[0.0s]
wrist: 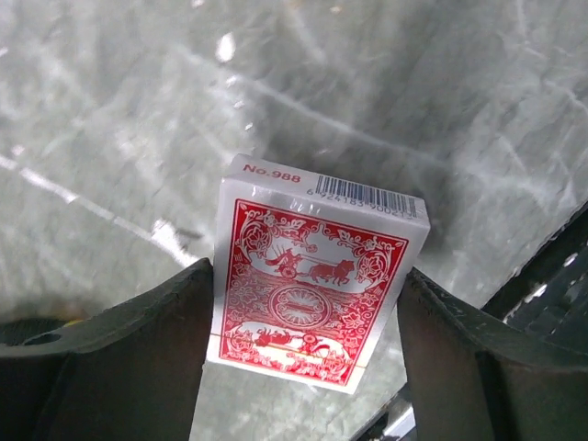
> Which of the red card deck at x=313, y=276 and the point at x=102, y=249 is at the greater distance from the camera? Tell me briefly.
The farther one is the point at x=102, y=249.
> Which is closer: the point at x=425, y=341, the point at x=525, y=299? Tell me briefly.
The point at x=425, y=341, it seems.
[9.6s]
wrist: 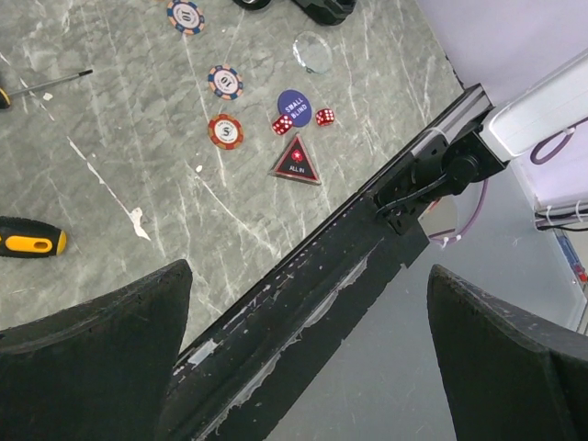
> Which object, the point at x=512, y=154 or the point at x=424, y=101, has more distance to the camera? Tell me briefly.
The point at x=424, y=101 is the farther one.
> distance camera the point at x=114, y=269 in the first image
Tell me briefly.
Close to 18.4 centimeters.
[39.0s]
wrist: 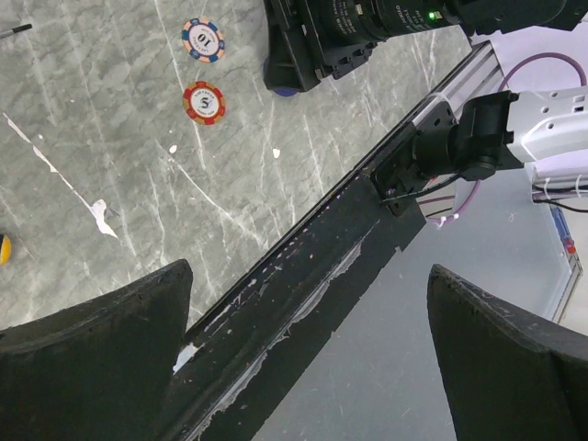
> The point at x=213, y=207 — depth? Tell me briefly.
38.0 centimeters from the camera.
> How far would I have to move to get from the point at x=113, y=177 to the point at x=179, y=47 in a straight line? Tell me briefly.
Just about 13.3 centimeters.
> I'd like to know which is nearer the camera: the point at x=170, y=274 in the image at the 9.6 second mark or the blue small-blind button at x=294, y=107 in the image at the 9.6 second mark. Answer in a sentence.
The point at x=170, y=274 in the image at the 9.6 second mark is closer.
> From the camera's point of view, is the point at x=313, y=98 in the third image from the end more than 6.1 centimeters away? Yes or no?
Yes
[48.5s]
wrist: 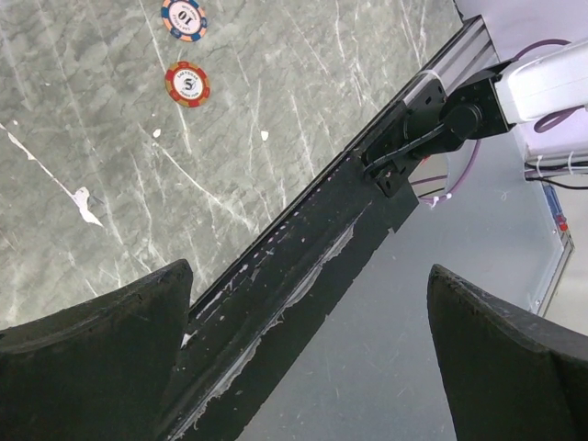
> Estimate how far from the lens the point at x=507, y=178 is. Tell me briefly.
Depth: 69.1 centimeters.
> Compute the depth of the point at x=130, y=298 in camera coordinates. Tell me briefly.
The depth is 10.6 centimeters.
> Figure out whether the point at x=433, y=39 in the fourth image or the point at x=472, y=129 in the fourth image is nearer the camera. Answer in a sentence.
That would be the point at x=472, y=129 in the fourth image.
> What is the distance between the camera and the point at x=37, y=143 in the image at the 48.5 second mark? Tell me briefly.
Approximately 30.3 centimeters.
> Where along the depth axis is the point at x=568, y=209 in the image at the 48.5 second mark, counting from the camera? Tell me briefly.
86.2 centimeters from the camera.
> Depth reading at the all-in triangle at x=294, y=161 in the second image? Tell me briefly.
It's roughly 47.9 centimeters from the lens.
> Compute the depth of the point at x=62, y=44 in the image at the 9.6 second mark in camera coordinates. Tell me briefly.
Roughly 37.7 centimeters from the viewpoint.
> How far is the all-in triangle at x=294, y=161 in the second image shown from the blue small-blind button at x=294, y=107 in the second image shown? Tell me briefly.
Best guess: 7.3 centimeters.
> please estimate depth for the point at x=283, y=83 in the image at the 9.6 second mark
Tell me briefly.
Somewhere near 49.8 centimeters.
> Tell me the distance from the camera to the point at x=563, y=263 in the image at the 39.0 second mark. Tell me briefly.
Depth: 80.2 centimeters.
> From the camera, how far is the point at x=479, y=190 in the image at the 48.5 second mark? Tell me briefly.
63.7 centimeters or so.
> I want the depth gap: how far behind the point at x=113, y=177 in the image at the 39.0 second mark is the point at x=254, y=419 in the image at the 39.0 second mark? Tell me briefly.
5.7 centimeters.
